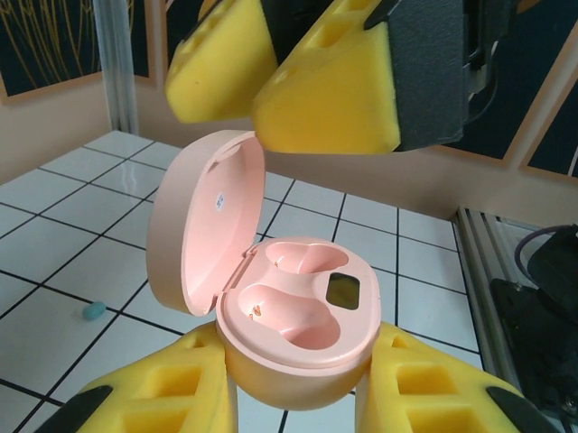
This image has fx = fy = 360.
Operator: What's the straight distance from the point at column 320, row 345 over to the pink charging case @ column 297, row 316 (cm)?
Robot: 1.0
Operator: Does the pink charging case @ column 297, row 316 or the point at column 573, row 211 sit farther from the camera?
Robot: point at column 573, row 211
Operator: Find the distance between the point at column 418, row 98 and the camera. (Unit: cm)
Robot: 9.5
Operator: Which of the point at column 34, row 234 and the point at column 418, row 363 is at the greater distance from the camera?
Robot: point at column 34, row 234
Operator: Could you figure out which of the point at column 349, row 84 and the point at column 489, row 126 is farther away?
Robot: point at column 489, row 126
